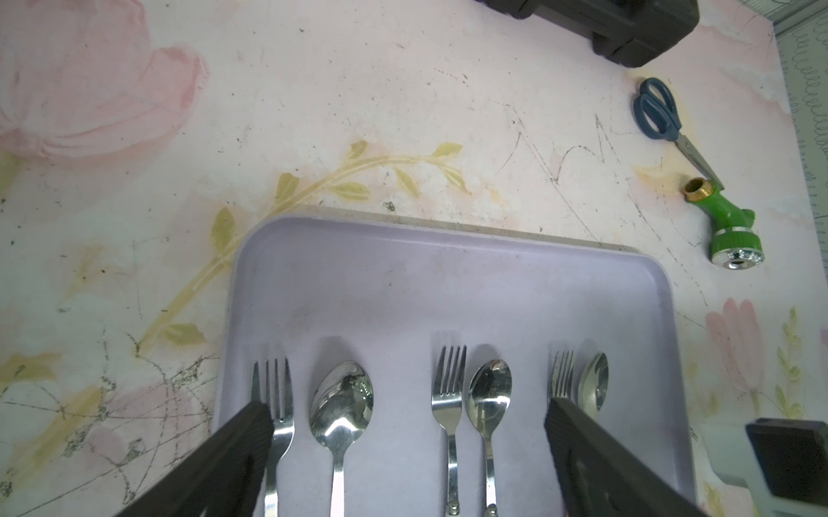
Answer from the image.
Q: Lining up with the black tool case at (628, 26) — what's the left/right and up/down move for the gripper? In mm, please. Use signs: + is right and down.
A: (+210, -144)
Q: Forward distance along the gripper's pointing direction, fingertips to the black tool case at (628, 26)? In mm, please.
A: 277
